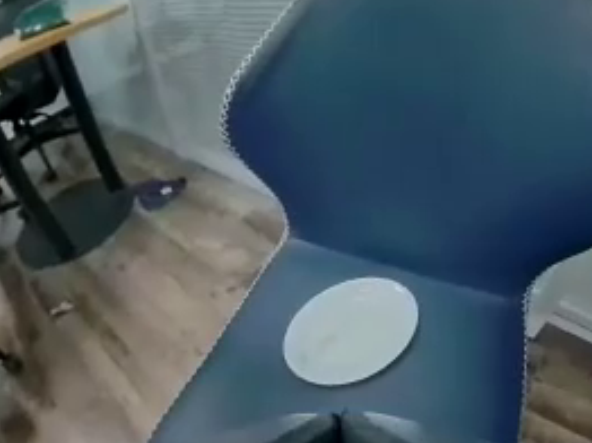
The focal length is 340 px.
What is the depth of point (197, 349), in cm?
91.9
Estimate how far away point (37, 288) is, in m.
1.05
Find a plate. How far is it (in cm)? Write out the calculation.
Pixel: (351, 333)
Edge pixels: (293, 370), (409, 292)
Apparent size = √((409 − 293)² + (370 − 292)²) = 140 px
True size ≈ 18.2 cm
Distance = focal length × true size / apparent size = 340 × 18.2 / 140 = 44.2 cm
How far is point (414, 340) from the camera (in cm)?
42.9
